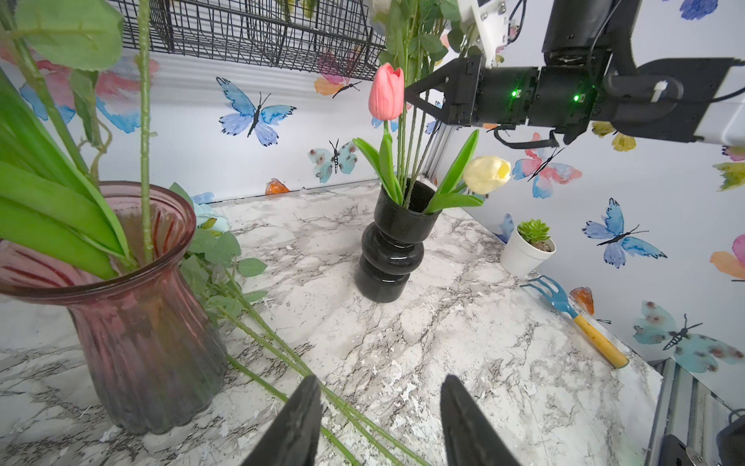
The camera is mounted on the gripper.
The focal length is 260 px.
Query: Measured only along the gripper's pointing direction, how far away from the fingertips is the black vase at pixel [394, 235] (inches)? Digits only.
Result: 10.6
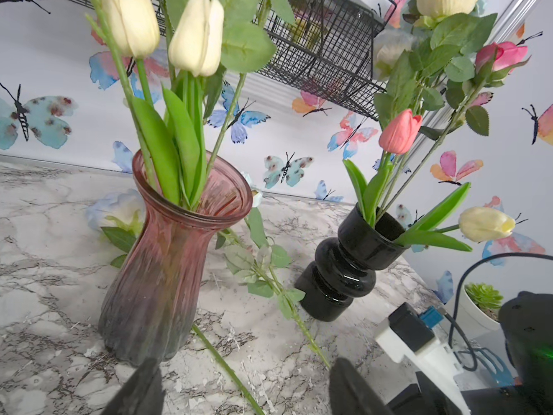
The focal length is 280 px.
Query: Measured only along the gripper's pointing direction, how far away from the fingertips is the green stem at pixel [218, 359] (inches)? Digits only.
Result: 6.6
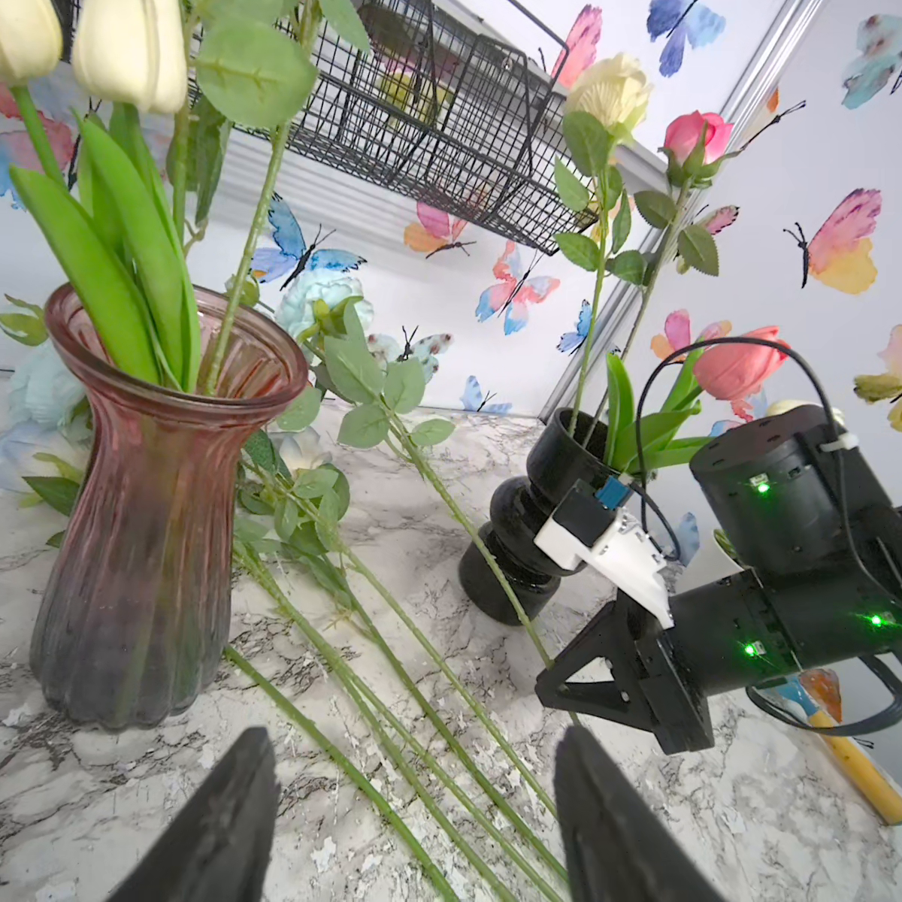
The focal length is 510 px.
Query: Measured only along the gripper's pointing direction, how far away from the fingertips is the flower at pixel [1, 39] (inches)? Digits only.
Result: 4.6
